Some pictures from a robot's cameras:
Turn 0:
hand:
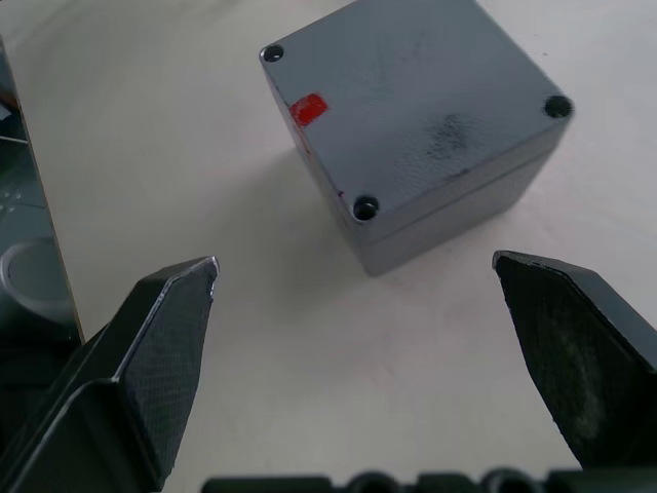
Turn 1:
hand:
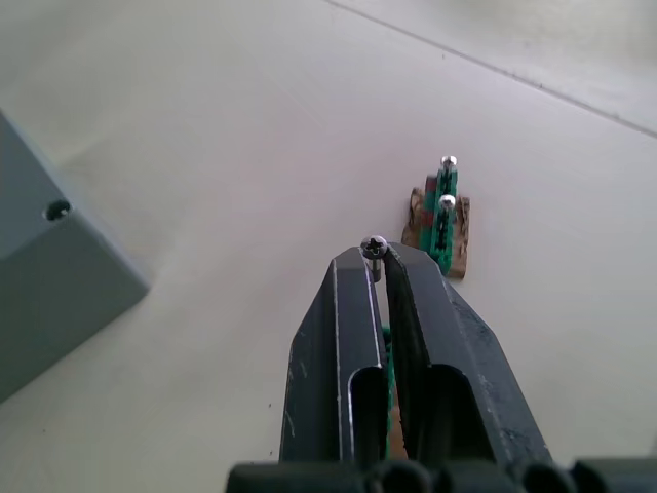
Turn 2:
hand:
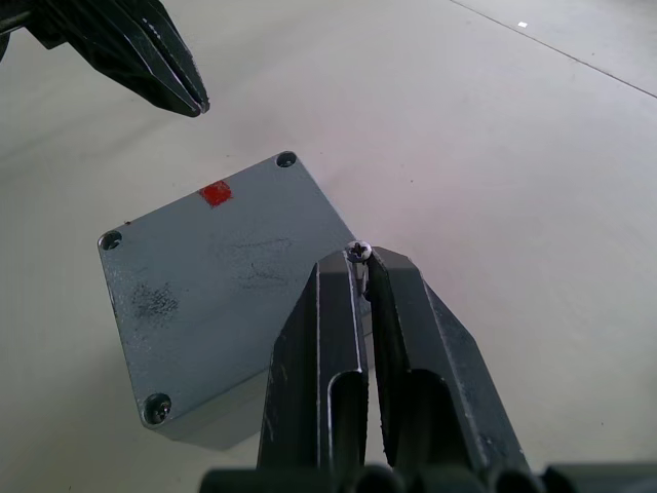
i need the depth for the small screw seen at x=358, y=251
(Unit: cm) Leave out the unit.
11.1
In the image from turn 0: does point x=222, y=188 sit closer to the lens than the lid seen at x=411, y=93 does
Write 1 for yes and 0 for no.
0
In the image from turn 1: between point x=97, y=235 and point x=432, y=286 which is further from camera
point x=97, y=235
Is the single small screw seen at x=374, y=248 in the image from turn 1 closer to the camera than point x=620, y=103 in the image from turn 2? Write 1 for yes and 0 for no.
1
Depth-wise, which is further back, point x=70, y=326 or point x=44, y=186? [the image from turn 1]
point x=70, y=326
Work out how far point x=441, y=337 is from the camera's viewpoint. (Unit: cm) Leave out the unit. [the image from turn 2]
6.6
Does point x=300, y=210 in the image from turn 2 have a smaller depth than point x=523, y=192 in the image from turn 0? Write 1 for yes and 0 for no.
1
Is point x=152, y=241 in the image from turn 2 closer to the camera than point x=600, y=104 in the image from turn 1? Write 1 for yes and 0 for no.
1
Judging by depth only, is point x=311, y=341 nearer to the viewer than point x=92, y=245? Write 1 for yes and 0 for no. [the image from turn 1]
1
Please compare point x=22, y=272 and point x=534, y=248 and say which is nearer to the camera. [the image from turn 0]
point x=534, y=248
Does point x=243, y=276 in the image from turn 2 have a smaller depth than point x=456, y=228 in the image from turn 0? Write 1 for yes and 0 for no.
1
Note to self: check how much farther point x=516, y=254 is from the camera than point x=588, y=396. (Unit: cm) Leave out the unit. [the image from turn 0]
3.9
